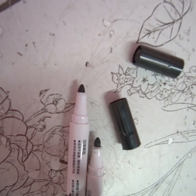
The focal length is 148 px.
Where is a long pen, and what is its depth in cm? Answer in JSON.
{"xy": [79, 138], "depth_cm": 9.8}
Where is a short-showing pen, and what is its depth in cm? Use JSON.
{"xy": [94, 172], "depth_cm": 10.5}
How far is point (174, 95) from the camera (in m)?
0.121
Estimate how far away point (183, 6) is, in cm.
11.3
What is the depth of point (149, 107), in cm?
11.9
